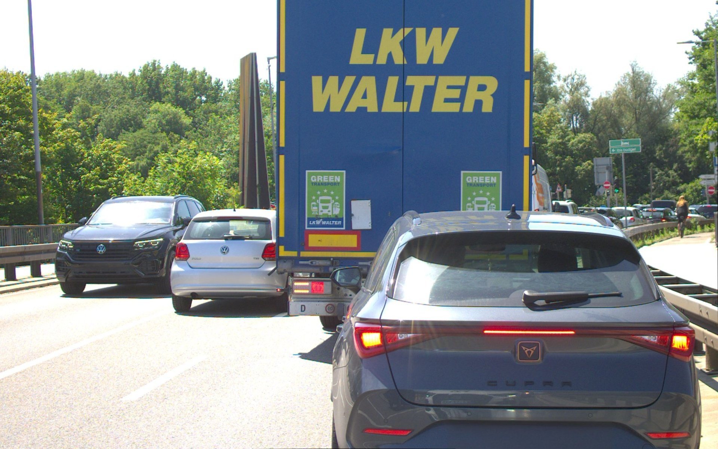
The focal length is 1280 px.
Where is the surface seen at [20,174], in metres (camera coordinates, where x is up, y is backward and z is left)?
(1.21, -34.11, 8.94)

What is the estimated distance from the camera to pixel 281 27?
12.7 metres

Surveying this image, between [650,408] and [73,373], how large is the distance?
730 centimetres

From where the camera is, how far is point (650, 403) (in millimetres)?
5280

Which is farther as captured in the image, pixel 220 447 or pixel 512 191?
pixel 512 191

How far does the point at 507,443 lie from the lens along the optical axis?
526 centimetres

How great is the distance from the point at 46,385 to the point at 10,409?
1228mm

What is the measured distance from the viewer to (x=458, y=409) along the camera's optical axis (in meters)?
5.26

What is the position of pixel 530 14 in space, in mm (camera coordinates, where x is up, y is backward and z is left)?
(1996, -12511, -1697)

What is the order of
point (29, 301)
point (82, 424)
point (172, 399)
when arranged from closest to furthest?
point (82, 424)
point (172, 399)
point (29, 301)

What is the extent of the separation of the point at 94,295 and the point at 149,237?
1.36 m

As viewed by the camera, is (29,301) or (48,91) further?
(48,91)

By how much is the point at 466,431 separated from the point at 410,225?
1.50 m

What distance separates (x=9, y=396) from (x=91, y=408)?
0.95 metres

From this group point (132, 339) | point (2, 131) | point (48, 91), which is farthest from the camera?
point (48, 91)

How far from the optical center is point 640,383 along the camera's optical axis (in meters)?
5.30

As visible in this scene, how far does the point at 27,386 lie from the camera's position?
419 inches

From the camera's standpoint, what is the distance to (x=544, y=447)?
5.25 m

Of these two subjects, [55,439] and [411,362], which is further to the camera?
[55,439]

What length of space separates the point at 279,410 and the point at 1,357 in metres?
4.42

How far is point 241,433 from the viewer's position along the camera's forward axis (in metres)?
8.52

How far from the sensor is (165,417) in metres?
9.04

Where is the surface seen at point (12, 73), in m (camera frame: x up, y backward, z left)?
(4.28, -37.64, 10.11)
